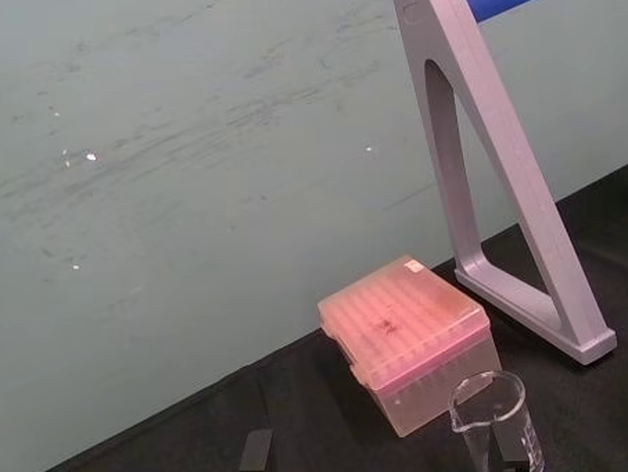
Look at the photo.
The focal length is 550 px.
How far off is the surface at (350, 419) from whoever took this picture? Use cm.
33.9
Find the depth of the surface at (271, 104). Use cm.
66.0
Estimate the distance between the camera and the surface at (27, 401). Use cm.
70.2
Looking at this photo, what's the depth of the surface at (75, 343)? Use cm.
69.1
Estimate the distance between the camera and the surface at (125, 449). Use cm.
40.2
